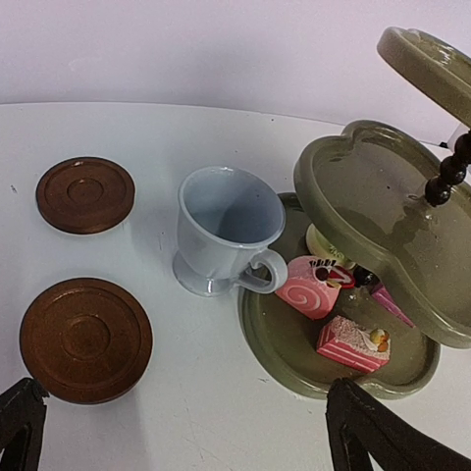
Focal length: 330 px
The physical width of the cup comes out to 8.0 cm.
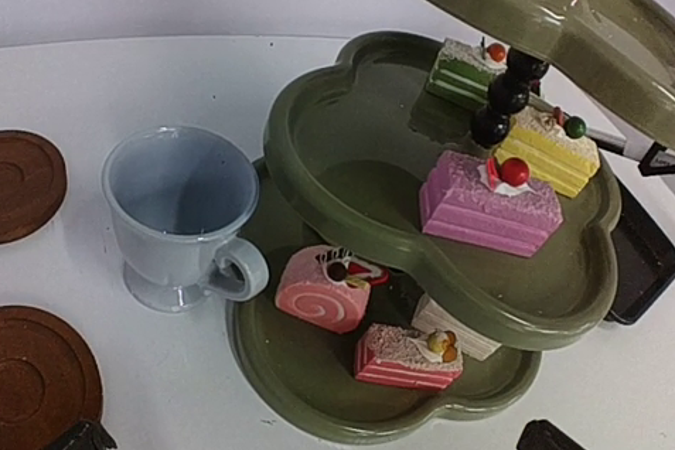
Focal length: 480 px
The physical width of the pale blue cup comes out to 7.8 cm.
